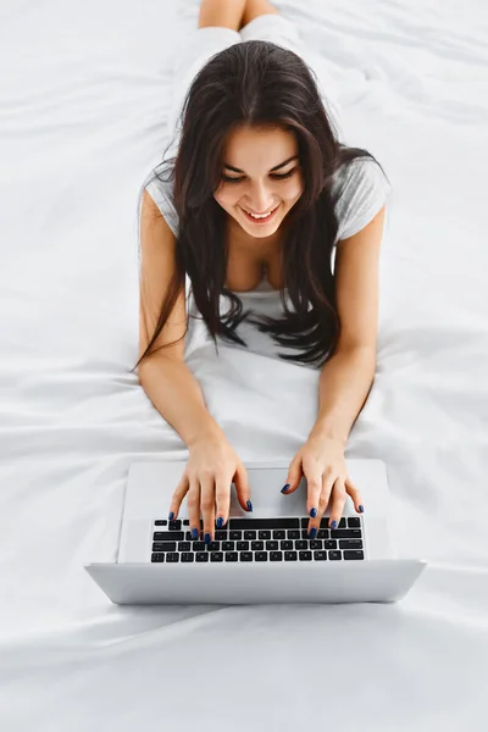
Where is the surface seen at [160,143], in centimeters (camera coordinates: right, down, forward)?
(-17, -45, 159)

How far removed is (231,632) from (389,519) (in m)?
0.24

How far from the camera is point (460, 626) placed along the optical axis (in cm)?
88

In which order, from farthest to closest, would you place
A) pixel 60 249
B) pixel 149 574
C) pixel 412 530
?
pixel 60 249
pixel 412 530
pixel 149 574

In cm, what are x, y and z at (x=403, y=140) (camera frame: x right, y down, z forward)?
(31, -44, 154)

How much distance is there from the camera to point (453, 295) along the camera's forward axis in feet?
4.19

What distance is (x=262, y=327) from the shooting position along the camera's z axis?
4.14 ft

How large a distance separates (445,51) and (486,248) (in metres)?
0.60

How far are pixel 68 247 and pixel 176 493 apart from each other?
62 centimetres

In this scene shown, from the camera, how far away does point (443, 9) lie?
1800 millimetres

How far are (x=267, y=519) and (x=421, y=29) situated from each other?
1279 millimetres

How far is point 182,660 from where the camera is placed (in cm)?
87

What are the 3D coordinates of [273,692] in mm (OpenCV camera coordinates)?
(32, 345, 835)

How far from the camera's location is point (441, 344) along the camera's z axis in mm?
1196

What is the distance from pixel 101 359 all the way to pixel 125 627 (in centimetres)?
45

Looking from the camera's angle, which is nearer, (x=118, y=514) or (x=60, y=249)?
(x=118, y=514)

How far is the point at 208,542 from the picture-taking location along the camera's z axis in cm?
92

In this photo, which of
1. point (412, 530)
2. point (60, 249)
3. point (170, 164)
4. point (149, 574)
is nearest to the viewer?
point (149, 574)

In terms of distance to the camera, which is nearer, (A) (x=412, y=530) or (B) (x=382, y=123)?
(A) (x=412, y=530)

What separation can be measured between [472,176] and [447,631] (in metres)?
0.90

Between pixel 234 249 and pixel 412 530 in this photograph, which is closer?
pixel 412 530

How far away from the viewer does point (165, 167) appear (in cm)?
119

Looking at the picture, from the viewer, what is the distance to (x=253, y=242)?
1.29 metres
